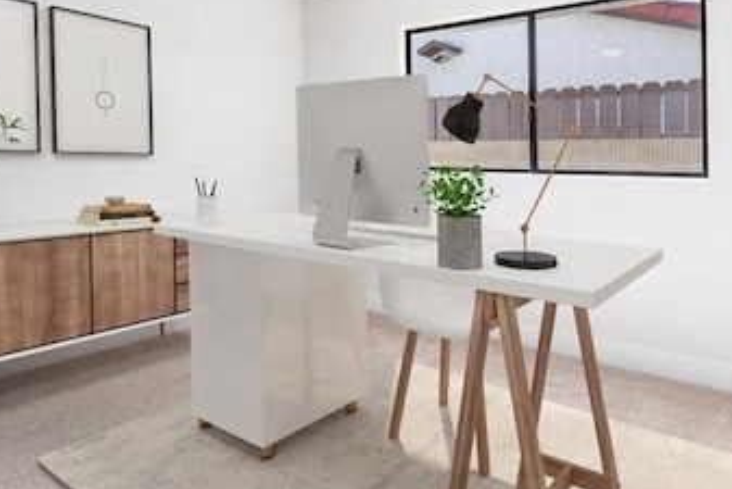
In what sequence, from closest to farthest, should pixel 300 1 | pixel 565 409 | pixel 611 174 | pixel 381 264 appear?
1. pixel 381 264
2. pixel 565 409
3. pixel 611 174
4. pixel 300 1

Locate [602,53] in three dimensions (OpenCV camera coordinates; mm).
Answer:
(1429, -1184, 3666)

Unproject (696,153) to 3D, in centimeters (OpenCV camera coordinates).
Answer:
(183, -54, 349)

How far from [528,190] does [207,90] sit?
2.30 meters

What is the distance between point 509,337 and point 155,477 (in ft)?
4.83

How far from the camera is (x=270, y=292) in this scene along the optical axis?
2.32m

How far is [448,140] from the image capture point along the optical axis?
4.40 metres

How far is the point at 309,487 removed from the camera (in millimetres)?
2274

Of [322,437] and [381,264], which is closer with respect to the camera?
[381,264]

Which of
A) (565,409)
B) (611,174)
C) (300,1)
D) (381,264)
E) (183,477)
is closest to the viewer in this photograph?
(381,264)

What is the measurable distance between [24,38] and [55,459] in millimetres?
2138

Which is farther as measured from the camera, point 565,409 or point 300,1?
point 300,1

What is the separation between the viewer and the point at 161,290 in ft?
10.7

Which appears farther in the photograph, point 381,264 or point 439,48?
point 439,48

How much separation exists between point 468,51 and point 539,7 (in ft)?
2.02

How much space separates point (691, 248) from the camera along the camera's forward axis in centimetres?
347

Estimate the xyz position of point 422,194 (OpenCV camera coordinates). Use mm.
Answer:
(171, -168, 1906)

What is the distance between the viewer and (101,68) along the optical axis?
10.9 feet

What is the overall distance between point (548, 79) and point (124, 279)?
2861 mm

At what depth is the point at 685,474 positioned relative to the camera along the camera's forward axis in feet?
8.22

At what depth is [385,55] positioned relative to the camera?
437cm

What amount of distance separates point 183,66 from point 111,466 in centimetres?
258

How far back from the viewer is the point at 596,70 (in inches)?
146
